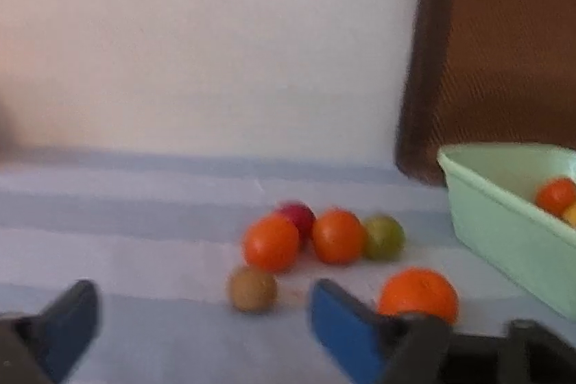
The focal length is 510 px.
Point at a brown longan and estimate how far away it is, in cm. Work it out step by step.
Location: (253, 288)
Edge pixels: (227, 284), (278, 297)
Apparent span = sqrt((278 - 227)^2 + (297 - 284)^2) = 53 px
Physical span ≈ 2.4 cm
Distance = focal length * physical span / apparent span = 510 * 2.4 / 53 = 23.1 cm
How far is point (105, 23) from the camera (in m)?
0.427
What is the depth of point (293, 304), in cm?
23.9
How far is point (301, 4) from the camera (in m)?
0.432
